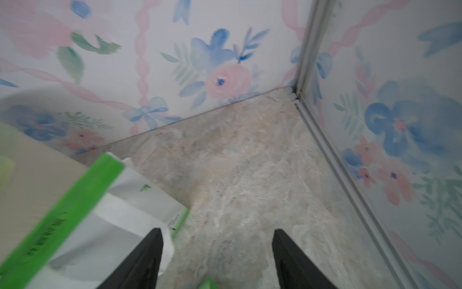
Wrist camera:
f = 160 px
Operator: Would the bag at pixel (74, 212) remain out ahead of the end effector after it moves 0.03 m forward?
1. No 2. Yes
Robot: 2
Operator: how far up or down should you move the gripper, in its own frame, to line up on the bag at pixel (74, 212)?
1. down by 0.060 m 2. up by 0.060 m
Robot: 1
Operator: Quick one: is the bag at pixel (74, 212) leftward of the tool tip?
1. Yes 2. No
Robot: 1
